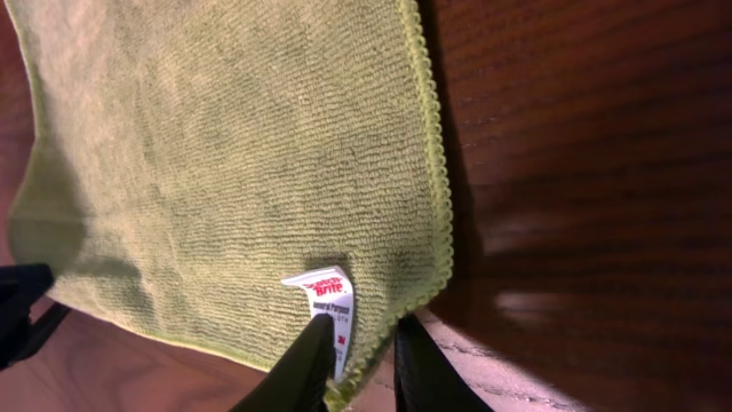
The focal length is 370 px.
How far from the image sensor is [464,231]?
9.5 cm

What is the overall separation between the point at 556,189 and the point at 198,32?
0.141 metres

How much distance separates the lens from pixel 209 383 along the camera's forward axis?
0.617 ft

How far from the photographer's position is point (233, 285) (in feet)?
0.516

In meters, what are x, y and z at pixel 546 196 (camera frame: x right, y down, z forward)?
(0.041, -0.002, 0.082)

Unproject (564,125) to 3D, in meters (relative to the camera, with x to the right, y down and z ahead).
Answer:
(0.043, -0.017, 0.078)

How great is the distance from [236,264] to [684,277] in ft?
0.462

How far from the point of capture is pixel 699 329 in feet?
0.229

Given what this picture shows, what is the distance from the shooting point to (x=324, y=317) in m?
0.090

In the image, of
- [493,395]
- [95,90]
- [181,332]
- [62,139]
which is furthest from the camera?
[62,139]

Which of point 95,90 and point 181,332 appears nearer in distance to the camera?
point 181,332

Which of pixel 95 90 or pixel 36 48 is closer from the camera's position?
pixel 95 90

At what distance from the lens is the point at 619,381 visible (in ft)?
0.259

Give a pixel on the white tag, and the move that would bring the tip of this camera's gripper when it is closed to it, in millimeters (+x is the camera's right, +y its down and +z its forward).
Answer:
(329, 300), offset (-10, -3, 26)

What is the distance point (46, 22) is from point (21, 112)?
130 mm

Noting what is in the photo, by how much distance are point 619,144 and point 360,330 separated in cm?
8.4

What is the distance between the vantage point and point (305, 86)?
11.9 centimetres

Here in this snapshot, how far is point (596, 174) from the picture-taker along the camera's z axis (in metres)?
0.076
